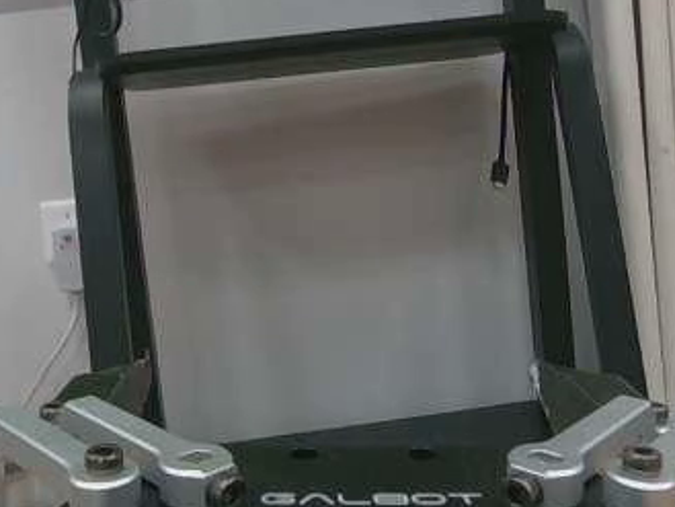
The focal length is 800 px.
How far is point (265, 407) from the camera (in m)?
1.109
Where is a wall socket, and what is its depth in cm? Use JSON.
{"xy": [60, 247], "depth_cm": 105.6}
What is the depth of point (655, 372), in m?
0.980
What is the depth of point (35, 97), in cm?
106.3
